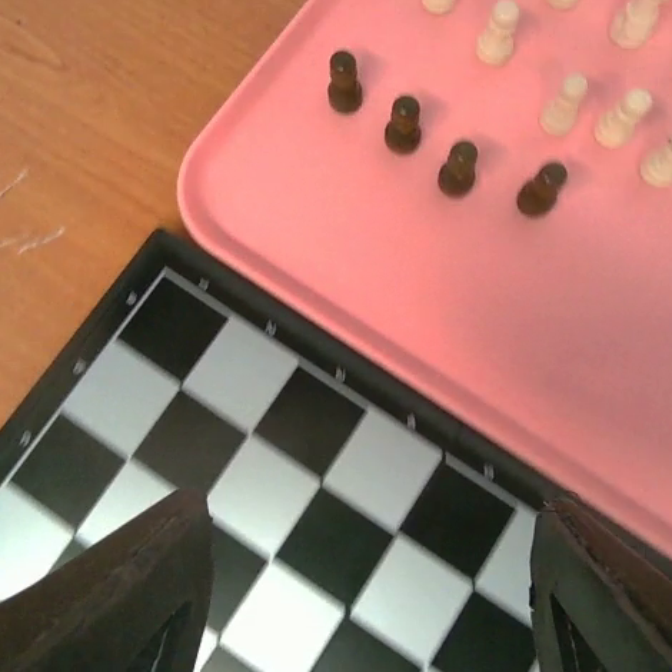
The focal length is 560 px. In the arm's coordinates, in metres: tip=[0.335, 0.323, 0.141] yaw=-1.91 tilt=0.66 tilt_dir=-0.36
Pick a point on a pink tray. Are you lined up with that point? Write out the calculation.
Pink tray: at (631, 336)
Where the gripper would land if lowered straight down: (376, 485)
Gap right in the picture ≈ 0.104 m
Gap up in the picture ≈ 0.058 m
Picture right, in the arm's axes = (cos(yaw), sin(yaw)) = (cos(-1.91), sin(-1.91)) = (-0.333, -0.943)
Picture up, in the arm's axes = (-sin(yaw), cos(yaw)) = (0.943, -0.333)
Move = gap right × picture right + gap up × picture up = 0.104 × (-0.333, -0.943) + 0.058 × (0.943, -0.333) = (0.020, -0.117) m
New position = tip + move = (0.335, 0.323) + (0.020, -0.117) = (0.355, 0.206) m
Distance to move = √(0.020² + (-0.117)²) = 0.119 m
Lined up (within 0.02 m)? 0.119 ≥ 0.02, so no
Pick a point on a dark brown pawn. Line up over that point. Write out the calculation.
Dark brown pawn: at (345, 89)
Where the gripper would land if lowered straight down: (376, 485)
Gap right in the picture ≈ -0.014 m
Gap up in the picture ≈ 0.159 m
Picture right, in the arm's axes = (cos(yaw), sin(yaw)) = (cos(-1.91), sin(-1.91)) = (-0.333, -0.943)
Picture up, in the arm's axes = (-sin(yaw), cos(yaw)) = (0.943, -0.333)
Move = gap right × picture right + gap up × picture up = -0.014 × (-0.333, -0.943) + 0.159 × (0.943, -0.333) = (0.155, -0.040) m
New position = tip + move = (0.335, 0.323) + (0.155, -0.040) = (0.490, 0.283) m
Distance to move = √(0.155² + (-0.040)²) = 0.160 m
Already lined up (within 0.02 m)? 0.160 ≥ 0.02, so no
